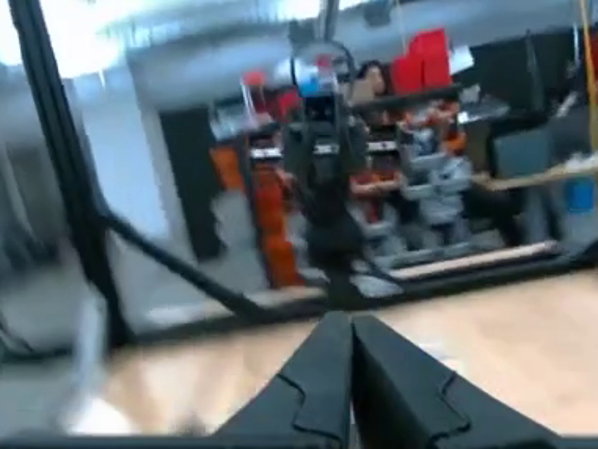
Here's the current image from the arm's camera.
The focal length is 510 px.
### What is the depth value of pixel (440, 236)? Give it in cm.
~218.9 cm

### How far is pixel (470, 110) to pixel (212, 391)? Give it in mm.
~1980 mm

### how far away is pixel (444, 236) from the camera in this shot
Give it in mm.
~2185 mm

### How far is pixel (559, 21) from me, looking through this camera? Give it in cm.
~398.4 cm

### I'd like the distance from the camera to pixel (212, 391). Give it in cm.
~58.8 cm

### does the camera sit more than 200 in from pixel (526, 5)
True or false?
False

